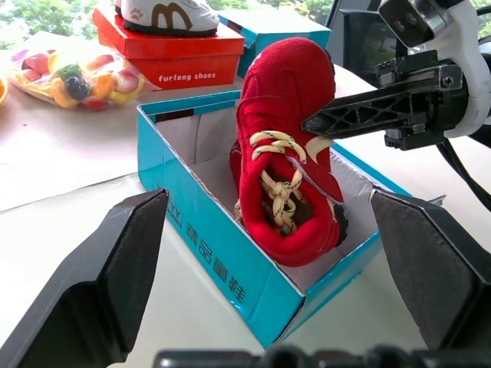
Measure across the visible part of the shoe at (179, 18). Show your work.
Real size ≈ 13.6 cm
Edges: (123, 18), (218, 18)
Size in the image = 218 − 123 = 95 px
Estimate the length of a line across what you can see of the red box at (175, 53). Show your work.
Real size ≈ 20.0 cm
Edges: (101, 44), (238, 62)
Size in the image = √((238 − 101)² + (62 − 44)²) = 138 px
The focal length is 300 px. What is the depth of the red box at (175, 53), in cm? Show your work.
Distance from the camera = focal length × real size / size in the image = 300 × 20.0 / 138 = 43.5 cm
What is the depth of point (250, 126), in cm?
19.6
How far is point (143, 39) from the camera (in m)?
0.38
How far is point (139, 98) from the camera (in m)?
0.41
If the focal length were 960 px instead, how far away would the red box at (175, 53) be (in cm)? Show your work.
Distance from the camera = focal length × real size / size in the image = 960 × 20.0 / 138 = 139.1 cm
